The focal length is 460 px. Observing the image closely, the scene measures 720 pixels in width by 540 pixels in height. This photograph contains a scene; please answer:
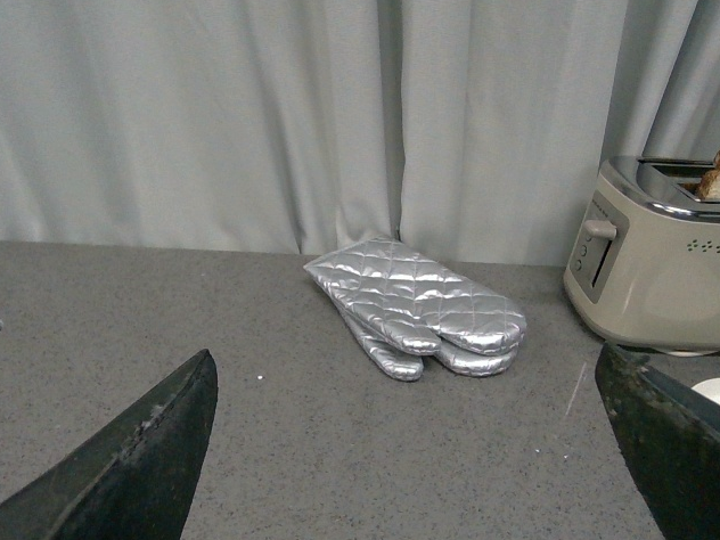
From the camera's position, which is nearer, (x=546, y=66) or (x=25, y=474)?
(x=25, y=474)

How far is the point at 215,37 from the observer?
0.54 m

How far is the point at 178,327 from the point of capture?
1.797ft

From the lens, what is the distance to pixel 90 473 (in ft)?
0.21

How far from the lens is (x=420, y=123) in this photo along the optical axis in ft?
1.87

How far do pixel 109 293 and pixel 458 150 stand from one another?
1.638 feet

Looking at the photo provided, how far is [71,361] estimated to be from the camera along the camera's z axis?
1.616 ft

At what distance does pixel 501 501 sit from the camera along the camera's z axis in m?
0.37

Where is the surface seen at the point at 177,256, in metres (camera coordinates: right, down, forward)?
(-0.277, -0.020, 0.687)

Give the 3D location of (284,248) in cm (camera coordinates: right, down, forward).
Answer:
(-11.7, -3.2, 70.2)

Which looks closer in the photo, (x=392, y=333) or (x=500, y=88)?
(x=392, y=333)

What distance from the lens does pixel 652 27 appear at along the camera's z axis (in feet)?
1.74

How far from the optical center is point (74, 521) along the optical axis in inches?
2.24

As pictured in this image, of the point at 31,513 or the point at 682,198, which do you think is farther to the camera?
the point at 682,198

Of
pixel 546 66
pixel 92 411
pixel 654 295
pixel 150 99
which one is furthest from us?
pixel 150 99

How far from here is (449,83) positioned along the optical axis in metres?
0.54

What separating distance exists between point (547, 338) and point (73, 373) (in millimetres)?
539

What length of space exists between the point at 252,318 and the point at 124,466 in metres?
0.51

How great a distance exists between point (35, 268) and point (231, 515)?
508 mm

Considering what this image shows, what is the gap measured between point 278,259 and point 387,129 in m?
0.25

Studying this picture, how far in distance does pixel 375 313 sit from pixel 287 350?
0.11 metres

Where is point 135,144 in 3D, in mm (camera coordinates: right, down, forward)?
(-311, -174, 625)

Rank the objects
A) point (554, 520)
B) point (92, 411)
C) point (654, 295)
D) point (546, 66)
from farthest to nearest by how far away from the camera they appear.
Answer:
1. point (546, 66)
2. point (654, 295)
3. point (92, 411)
4. point (554, 520)
